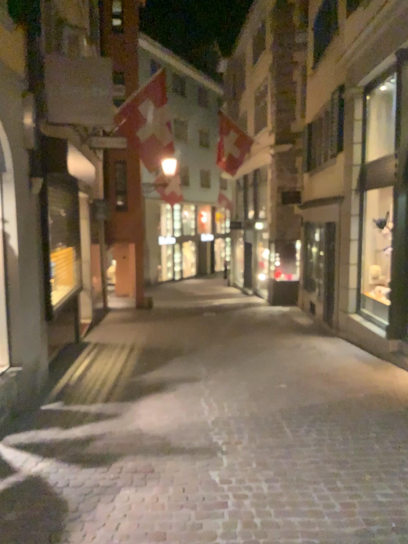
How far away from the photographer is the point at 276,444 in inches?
152

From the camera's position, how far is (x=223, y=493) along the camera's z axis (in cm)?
307

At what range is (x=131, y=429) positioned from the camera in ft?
13.7

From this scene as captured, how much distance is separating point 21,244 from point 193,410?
97.9 inches

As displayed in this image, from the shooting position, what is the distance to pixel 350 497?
3.03m

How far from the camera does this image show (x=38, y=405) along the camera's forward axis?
472 cm

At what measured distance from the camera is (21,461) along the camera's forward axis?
3.51 meters

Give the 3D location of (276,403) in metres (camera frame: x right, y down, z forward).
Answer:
(0.78, 1.47, 4.88)

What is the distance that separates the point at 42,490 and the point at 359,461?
7.64 ft

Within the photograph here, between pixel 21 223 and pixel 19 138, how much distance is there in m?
0.90

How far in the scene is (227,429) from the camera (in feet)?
13.8

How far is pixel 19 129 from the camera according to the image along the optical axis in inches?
191

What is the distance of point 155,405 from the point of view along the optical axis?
480 centimetres

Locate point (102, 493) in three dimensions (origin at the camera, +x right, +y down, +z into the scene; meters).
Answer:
(-0.68, 1.52, 3.07)

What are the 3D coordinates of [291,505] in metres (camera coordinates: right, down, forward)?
(0.56, 1.53, 2.92)
